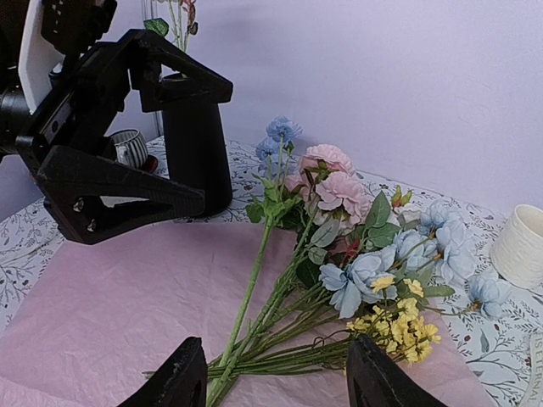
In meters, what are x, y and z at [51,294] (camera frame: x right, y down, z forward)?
(-0.294, 0.124, 0.292)

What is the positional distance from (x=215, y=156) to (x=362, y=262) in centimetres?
25.3

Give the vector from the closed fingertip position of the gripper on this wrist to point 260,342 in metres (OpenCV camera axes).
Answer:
(-0.014, 0.086, 0.165)

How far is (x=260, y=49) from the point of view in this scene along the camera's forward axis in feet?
1.819

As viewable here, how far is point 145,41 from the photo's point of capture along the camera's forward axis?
16.2 centimetres

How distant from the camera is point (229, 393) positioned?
0.702 feet

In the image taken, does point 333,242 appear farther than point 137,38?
Yes

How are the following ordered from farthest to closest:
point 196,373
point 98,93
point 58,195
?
point 98,93
point 58,195
point 196,373

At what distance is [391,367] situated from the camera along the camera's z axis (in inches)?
2.62

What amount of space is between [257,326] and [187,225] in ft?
0.732

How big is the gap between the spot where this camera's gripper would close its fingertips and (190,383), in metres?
0.033

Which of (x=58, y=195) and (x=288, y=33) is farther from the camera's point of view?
(x=288, y=33)

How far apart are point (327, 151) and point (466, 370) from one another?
30.7 centimetres

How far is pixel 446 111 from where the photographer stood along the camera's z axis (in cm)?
42.5

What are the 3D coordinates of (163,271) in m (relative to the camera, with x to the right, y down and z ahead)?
(-0.138, 0.089, 0.341)

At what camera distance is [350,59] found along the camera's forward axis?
0.474m

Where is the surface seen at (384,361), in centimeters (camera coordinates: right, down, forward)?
(3.2, 4.6, 7.0)

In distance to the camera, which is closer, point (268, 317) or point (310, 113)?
point (268, 317)

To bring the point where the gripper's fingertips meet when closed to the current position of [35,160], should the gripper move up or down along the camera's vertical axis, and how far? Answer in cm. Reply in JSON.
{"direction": "up", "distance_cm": 7.3}

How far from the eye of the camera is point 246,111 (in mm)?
655

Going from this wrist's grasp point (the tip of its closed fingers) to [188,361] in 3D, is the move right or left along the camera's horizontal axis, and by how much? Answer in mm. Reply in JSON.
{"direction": "left", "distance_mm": 27}

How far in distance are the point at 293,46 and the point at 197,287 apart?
47.0cm

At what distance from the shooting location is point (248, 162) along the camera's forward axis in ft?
2.001

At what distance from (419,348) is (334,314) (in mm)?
99

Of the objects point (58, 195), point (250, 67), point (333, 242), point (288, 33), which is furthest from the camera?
point (250, 67)

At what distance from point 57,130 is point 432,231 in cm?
35.8

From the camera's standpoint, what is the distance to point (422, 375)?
0.698ft
